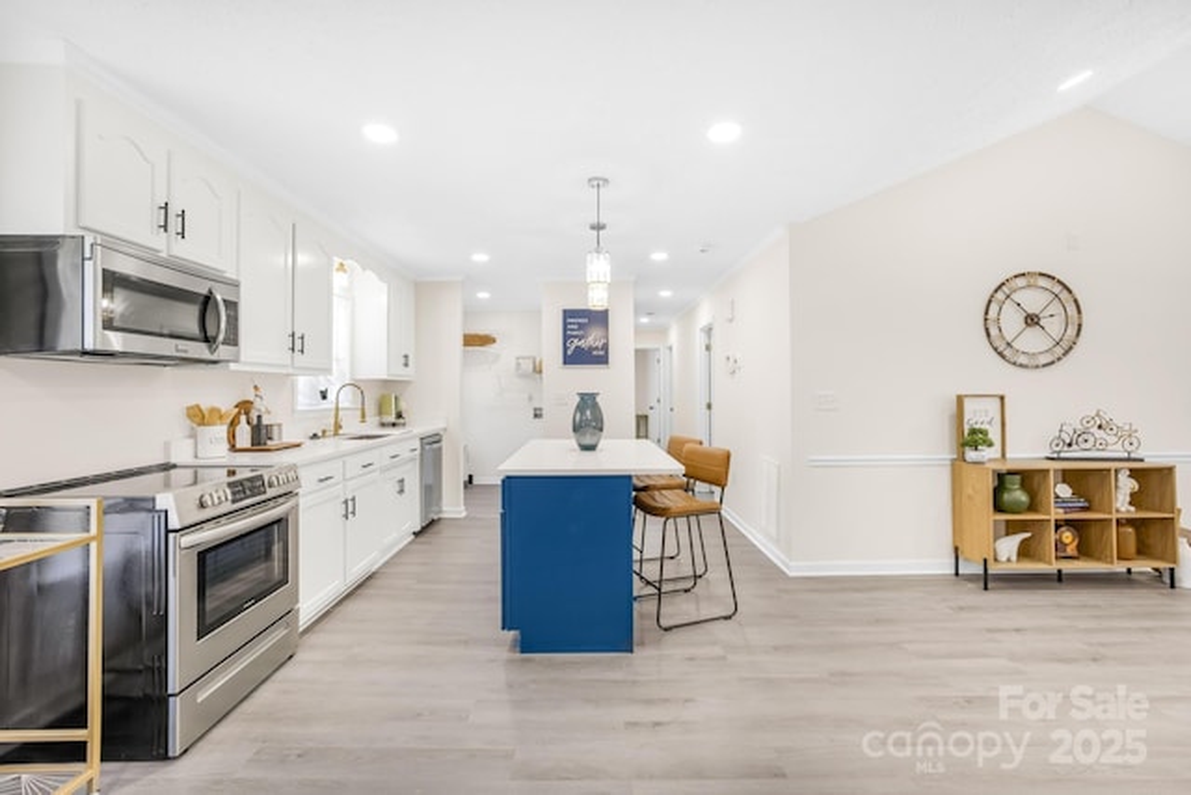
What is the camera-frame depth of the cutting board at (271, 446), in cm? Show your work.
Edges: (230, 451), (303, 444)
Real size parallel to the image plane ≈ 40.5 cm
Size in the image = sqrt((303 - 230)^2 + (451 - 444)^2) = 73 px
Focal length ≈ 560 px
Depth = focal length * real size / size in the image = 560 * 40.5 / 73 = 310.7 cm
